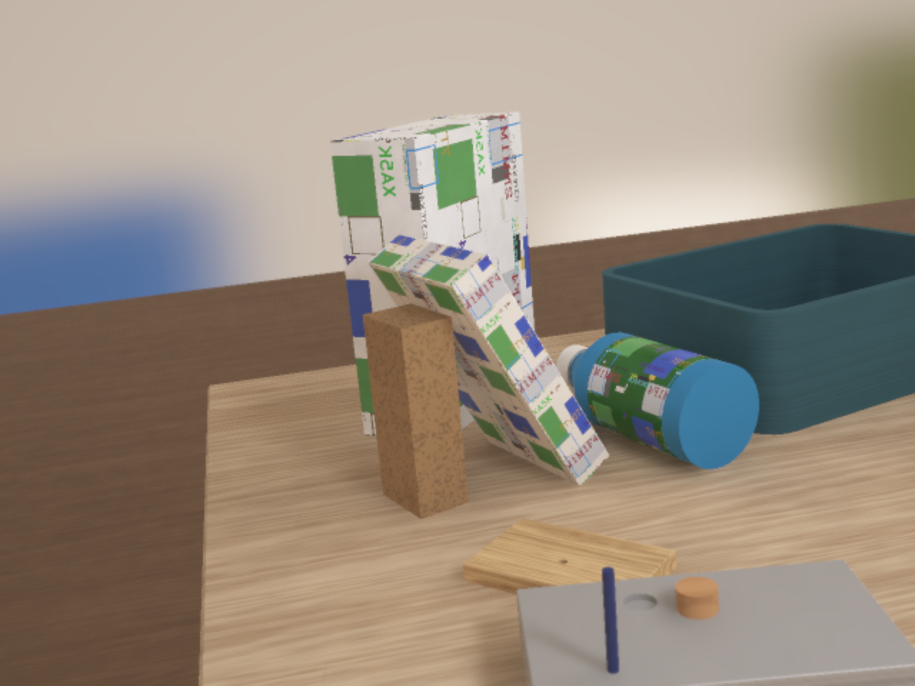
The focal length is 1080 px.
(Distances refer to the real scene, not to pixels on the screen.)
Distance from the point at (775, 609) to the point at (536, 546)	14 cm
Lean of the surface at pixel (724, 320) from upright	0°
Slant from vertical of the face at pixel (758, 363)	0°
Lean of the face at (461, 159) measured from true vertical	0°
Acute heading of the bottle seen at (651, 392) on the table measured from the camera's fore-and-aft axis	30°
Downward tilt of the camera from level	16°
